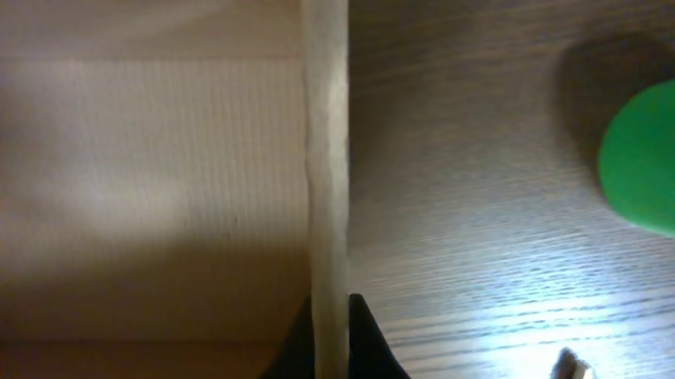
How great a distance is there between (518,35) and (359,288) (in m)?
0.169

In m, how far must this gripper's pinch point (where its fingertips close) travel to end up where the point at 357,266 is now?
0.107

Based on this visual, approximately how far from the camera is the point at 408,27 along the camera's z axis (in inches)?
7.36

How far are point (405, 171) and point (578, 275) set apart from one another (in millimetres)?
122

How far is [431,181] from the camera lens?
0.196 meters

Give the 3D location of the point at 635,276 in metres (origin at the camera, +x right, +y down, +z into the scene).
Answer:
(0.177, 0.052, 0.203)

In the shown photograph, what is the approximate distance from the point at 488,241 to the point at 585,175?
67 millimetres

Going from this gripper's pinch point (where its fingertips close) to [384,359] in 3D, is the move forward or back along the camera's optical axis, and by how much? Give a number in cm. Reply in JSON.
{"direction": "back", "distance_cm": 3.5}

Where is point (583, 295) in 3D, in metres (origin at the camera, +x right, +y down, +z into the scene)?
(0.147, 0.063, 0.204)

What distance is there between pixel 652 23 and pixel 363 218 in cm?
19.2

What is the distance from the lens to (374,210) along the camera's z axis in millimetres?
198

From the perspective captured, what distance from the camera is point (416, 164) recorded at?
195mm

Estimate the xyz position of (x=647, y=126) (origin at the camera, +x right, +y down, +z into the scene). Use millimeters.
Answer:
(150, -31, 166)

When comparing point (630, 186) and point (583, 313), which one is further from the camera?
point (583, 313)

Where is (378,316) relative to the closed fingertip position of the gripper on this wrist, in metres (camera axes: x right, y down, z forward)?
(0.024, 0.042, 0.110)

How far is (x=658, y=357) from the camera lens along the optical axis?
209 millimetres

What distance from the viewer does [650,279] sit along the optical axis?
20.3 centimetres

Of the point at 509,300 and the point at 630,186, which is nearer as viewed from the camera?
the point at 630,186

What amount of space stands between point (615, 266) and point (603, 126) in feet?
0.275

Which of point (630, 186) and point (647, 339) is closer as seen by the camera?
point (630, 186)

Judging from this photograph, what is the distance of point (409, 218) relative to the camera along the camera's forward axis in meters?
0.198

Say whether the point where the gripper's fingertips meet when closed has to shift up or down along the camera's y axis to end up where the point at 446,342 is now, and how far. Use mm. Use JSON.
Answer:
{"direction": "down", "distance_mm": 59}

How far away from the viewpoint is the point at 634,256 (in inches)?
7.94

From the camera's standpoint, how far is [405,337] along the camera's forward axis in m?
0.206
